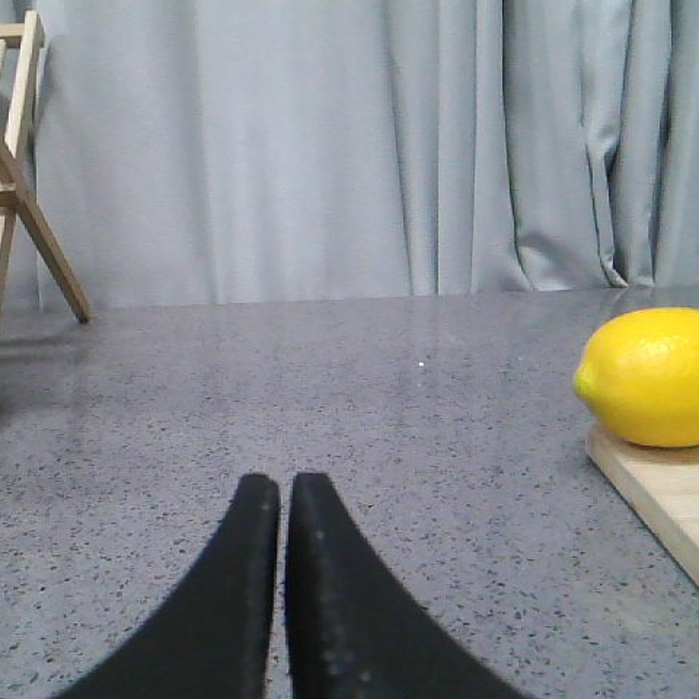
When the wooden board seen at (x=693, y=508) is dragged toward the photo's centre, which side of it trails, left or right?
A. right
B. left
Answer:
A.
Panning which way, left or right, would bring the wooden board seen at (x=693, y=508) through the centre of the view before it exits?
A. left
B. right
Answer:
B.
